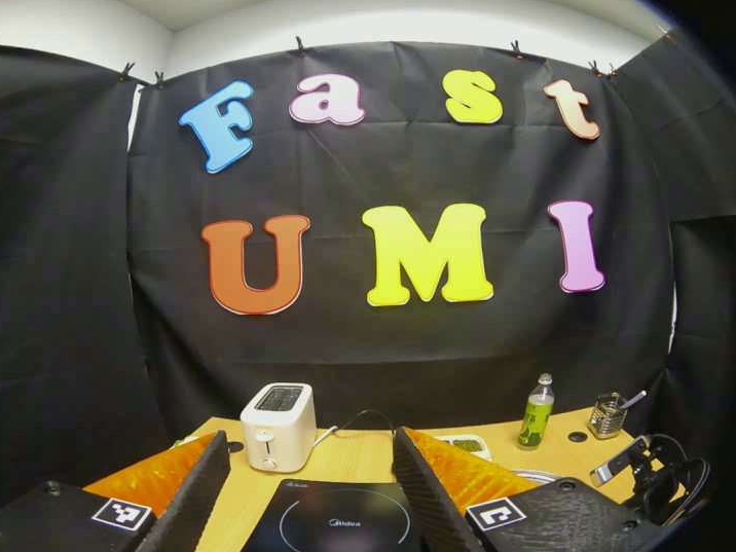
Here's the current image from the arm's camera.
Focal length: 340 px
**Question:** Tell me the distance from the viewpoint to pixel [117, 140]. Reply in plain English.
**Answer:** Pixel [117, 140] sits 756 mm from the camera.

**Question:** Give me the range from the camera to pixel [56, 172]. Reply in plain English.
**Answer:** In this image, the depth of pixel [56, 172] is roughly 549 mm.

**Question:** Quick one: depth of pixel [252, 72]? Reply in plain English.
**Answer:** Pixel [252, 72] lies at roughly 844 mm from the camera.

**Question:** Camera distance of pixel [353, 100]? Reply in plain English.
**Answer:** In this image, the depth of pixel [353, 100] is roughly 847 mm.

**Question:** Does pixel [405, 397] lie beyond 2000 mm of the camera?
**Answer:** no

